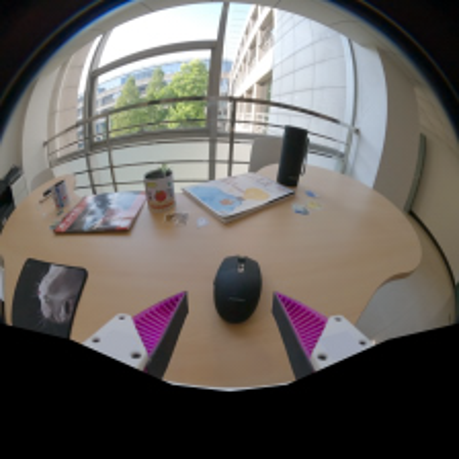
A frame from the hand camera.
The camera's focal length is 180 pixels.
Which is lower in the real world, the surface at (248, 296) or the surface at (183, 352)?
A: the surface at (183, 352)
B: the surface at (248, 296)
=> A
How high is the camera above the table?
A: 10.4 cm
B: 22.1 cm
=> B
